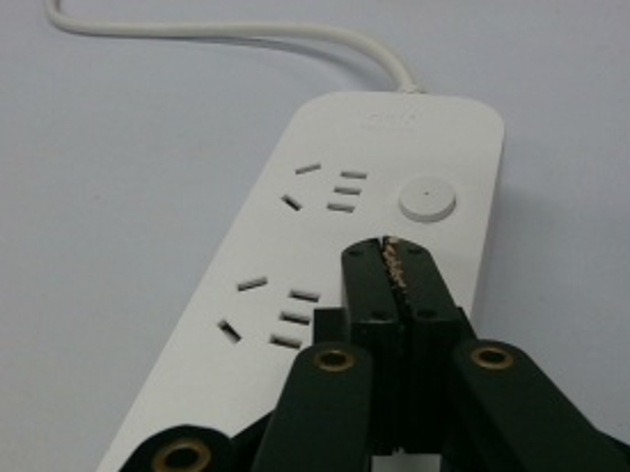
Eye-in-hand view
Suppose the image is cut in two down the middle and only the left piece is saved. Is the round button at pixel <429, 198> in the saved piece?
no
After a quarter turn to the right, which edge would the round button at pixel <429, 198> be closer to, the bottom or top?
bottom
